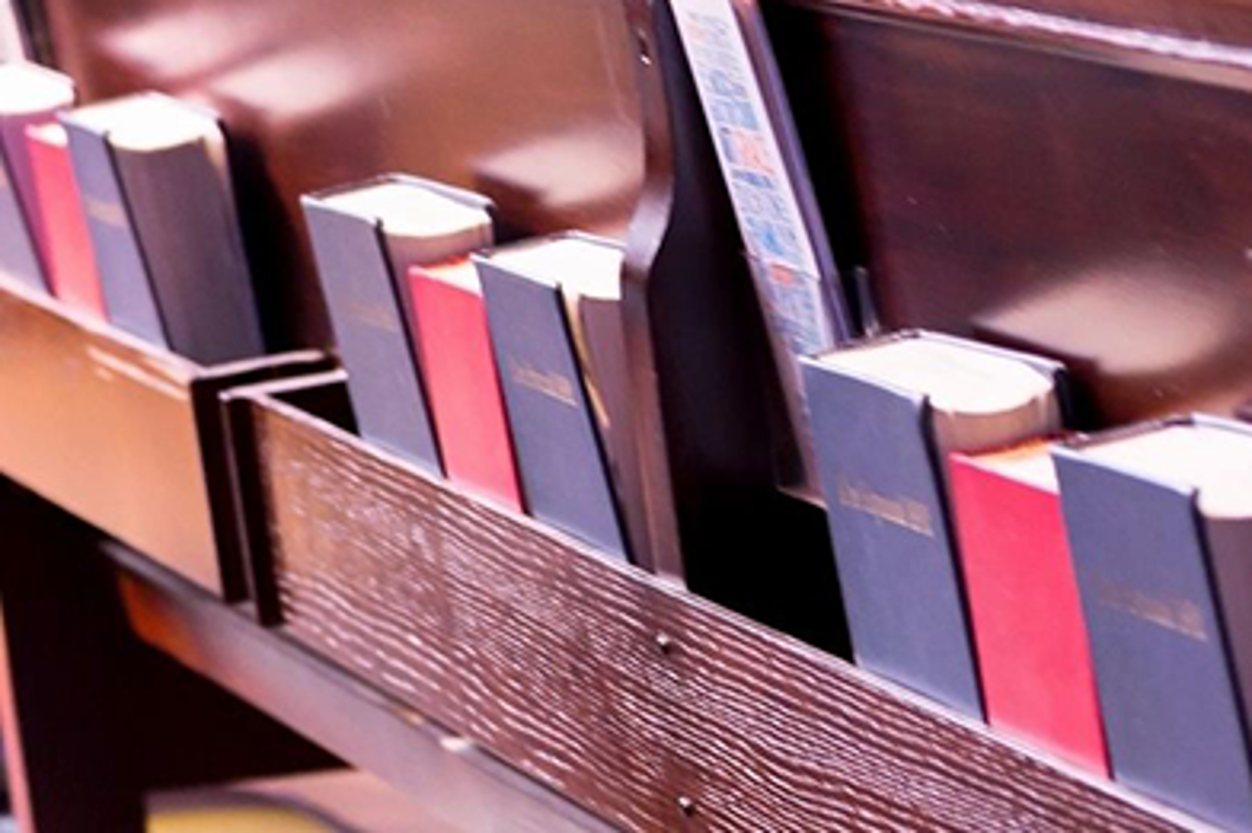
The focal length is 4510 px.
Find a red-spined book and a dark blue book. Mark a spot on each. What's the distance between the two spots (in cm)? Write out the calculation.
Red-spined book: pixel (1026, 601), depth ≈ 206.3 cm
Dark blue book: pixel (1240, 633), depth ≈ 193.1 cm
Offset in the image plane ≈ 8.2 cm
Depth offset = 206.3 − 193.1 = 13.2 cm
Distance = √(offset in the image plane² + depth offset²) = √(8.2² + 13.2²) = 15.5 cm
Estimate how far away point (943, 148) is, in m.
2.186
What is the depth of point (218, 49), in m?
2.906
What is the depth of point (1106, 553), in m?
1.985
